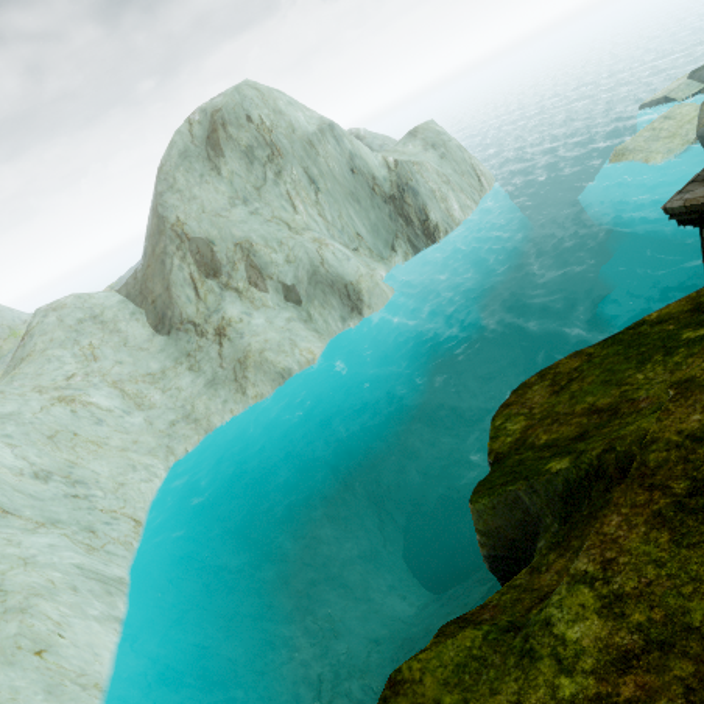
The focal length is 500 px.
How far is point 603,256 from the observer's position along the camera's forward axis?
32.6 metres

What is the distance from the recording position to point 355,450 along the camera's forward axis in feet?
76.2

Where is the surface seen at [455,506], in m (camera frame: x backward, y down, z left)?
(-20.89, 6.56, -4.34)

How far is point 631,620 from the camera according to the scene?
8.54 feet

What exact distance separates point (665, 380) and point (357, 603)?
1593cm

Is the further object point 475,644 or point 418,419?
point 418,419

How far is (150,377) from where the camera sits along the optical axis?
2500 centimetres

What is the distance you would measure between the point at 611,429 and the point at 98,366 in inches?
993

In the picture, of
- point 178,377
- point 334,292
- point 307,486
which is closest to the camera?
point 307,486

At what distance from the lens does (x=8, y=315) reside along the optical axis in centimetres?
4750

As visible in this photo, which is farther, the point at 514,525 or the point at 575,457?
the point at 514,525

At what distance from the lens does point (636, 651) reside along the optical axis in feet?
8.12

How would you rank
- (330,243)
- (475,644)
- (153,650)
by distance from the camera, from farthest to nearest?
(330,243), (153,650), (475,644)

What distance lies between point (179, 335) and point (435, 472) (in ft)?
48.5

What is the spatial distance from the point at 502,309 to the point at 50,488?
27358mm

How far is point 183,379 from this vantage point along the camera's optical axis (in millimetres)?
24563

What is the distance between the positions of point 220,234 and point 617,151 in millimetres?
24361

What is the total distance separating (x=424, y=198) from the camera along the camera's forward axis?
33255 millimetres

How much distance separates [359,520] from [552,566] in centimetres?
1837

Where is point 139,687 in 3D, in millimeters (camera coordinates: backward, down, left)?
(-12457, 8866, 5625)

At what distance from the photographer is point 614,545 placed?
9.82ft

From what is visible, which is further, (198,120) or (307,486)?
(198,120)

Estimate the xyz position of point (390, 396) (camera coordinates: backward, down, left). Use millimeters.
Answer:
(-24888, 2246, -1865)
